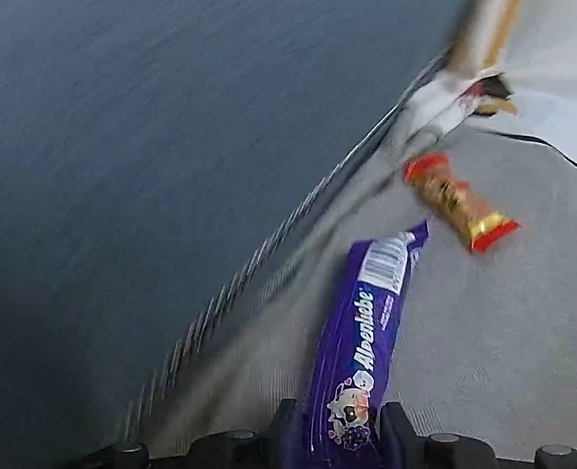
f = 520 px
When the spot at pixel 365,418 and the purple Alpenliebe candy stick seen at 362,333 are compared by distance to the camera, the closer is the spot at pixel 365,418.
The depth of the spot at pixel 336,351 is 15.7 centimeters.
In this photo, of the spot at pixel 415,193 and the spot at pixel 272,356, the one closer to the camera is the spot at pixel 272,356.
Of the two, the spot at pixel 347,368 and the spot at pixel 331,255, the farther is the spot at pixel 331,255.
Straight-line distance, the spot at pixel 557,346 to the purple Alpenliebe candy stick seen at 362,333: 10.9 centimeters.
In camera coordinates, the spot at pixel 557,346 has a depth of 20.7 centimeters.
